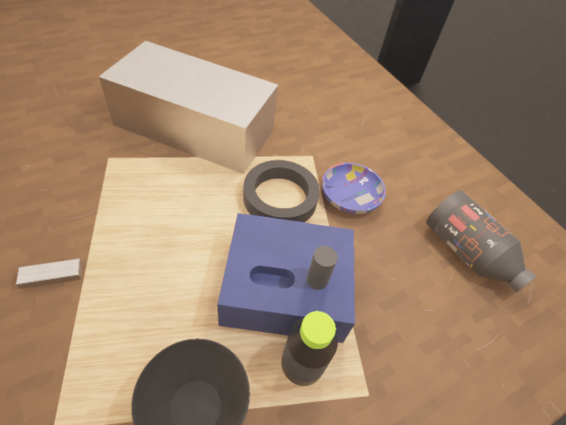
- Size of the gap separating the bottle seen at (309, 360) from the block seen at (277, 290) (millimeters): 4
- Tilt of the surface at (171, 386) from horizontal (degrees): 44
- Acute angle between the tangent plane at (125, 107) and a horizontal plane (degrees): 90
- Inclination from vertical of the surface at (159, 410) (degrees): 44
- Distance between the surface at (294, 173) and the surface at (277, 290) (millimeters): 213
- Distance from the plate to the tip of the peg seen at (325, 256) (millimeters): 49
